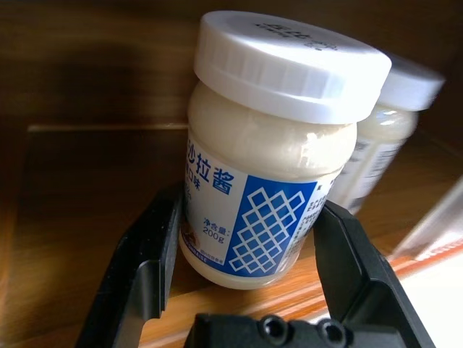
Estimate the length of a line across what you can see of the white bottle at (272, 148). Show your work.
Actual size: about 9.3 cm
Edge pixels: (241, 289), (300, 23)
Apparent size = sqrt((300 - 241)^2 + (289 - 23)^2) = 272 px
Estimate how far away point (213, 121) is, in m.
0.075
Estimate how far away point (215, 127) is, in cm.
7.5
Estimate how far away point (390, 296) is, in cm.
6.9
